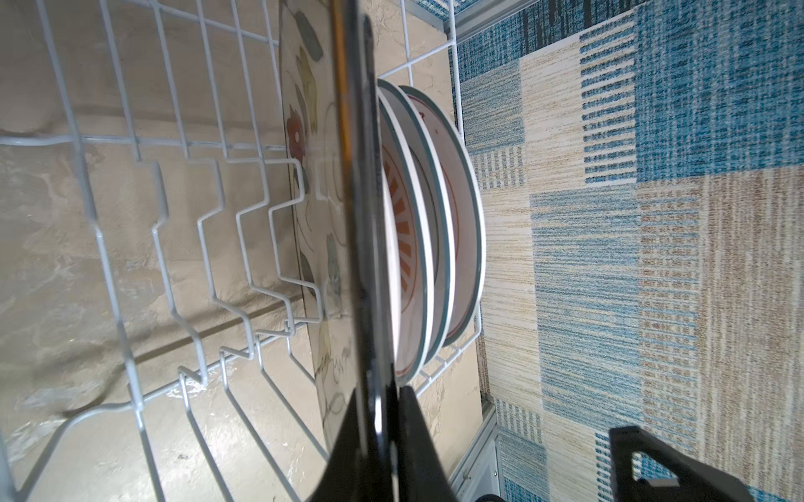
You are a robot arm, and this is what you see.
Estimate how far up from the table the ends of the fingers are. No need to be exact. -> 19 centimeters
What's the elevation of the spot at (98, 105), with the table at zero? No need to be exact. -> 0 centimeters
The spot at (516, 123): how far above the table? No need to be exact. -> 8 centimeters
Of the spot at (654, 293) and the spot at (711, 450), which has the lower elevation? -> The spot at (654, 293)
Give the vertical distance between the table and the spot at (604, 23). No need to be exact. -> 21 centimeters
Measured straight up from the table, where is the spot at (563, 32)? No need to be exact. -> 16 centimeters
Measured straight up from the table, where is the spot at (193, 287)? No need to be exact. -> 0 centimeters
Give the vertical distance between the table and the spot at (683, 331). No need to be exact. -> 30 centimeters
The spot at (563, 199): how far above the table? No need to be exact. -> 15 centimeters
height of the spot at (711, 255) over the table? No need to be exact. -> 32 centimeters
